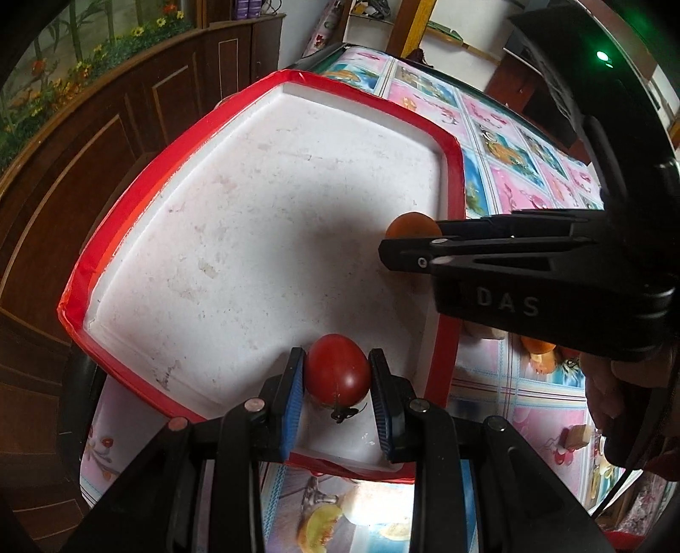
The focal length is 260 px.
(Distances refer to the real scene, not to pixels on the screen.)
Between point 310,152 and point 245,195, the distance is 7 cm.
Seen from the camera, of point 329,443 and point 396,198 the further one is point 396,198.
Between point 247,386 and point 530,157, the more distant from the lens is point 530,157.
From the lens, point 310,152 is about 19 cm away.
